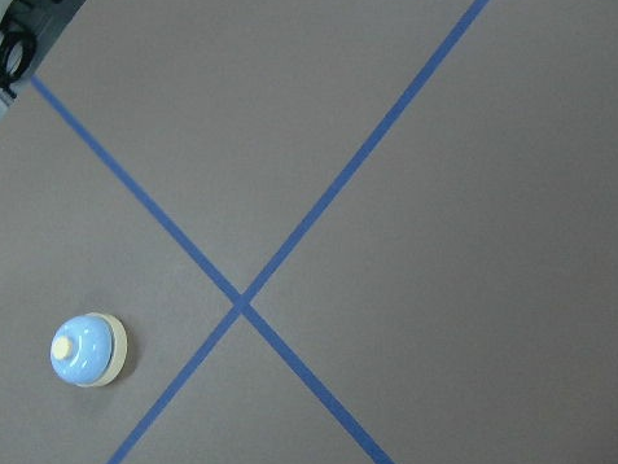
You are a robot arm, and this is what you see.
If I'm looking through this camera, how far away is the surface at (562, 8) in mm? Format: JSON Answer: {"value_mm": 423}
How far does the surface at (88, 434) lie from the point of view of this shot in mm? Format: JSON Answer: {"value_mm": 570}
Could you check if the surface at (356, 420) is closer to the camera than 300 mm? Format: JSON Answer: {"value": false}
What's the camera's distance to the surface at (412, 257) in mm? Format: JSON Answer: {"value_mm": 451}
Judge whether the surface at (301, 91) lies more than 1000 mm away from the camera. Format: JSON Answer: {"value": false}
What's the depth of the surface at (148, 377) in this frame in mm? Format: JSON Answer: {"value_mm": 549}
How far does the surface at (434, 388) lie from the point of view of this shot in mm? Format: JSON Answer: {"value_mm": 431}
